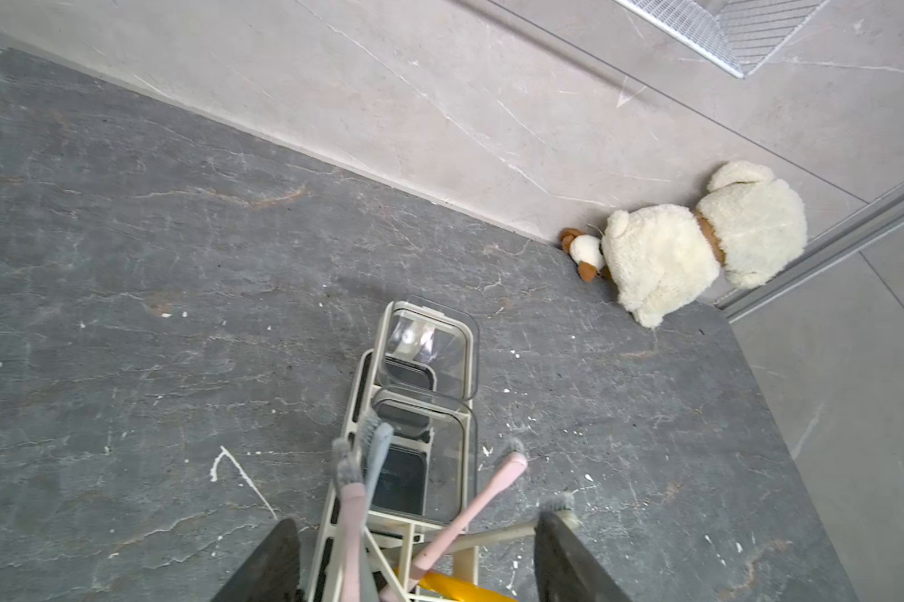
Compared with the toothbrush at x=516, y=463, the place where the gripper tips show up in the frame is lower.
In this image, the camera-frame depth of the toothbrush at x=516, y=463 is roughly 19.7 centimeters.
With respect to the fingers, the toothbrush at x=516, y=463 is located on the right.
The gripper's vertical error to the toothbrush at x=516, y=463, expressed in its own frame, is 5.9 centimeters down.
